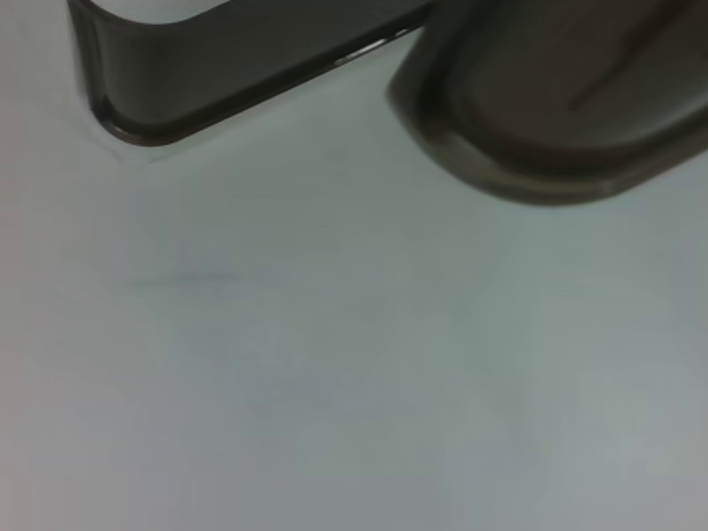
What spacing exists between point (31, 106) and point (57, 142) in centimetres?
1.3

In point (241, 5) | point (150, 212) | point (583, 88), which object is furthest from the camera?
point (150, 212)

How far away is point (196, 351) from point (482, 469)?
0.09m

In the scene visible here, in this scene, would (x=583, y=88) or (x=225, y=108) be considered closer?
(x=583, y=88)

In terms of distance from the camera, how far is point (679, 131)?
94 millimetres

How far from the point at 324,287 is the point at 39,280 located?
84mm

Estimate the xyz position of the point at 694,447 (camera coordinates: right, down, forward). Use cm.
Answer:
(10.4, 5.5, 31.0)

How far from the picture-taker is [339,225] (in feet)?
0.99

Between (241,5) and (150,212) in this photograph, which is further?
(150,212)

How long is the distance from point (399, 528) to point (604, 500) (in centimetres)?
6.3

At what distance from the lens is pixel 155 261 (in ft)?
0.97

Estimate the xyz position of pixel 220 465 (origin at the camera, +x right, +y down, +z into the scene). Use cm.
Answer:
(-3.9, 5.9, 29.5)

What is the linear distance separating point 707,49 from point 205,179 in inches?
9.17

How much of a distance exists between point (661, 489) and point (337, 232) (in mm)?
126

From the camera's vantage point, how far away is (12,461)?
28.8cm

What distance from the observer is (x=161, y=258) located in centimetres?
29.5

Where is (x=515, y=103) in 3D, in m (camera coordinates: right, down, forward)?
(0.015, -0.015, 0.091)

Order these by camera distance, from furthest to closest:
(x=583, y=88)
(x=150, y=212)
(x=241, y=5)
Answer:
(x=150, y=212), (x=241, y=5), (x=583, y=88)

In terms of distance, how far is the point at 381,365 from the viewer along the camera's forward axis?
301 millimetres

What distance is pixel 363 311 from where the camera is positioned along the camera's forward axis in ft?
0.99

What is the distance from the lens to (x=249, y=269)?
298 millimetres

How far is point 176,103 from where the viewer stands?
26.8 cm
